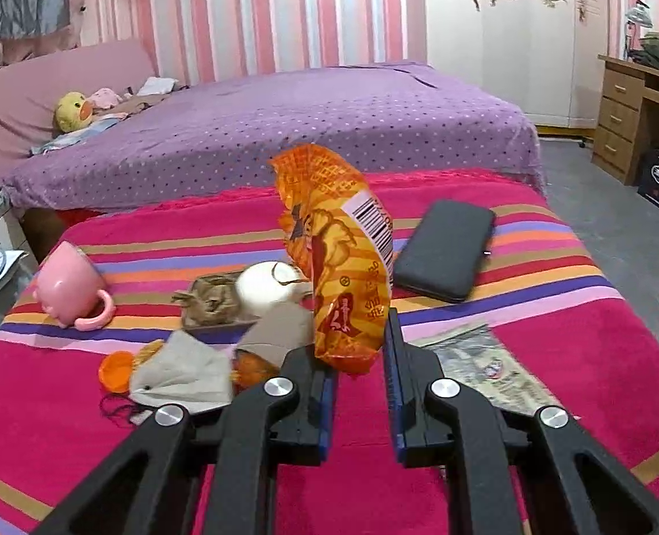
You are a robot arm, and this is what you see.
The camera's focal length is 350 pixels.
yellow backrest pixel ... Not in frame.
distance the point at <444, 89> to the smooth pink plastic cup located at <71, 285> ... 1341 mm.
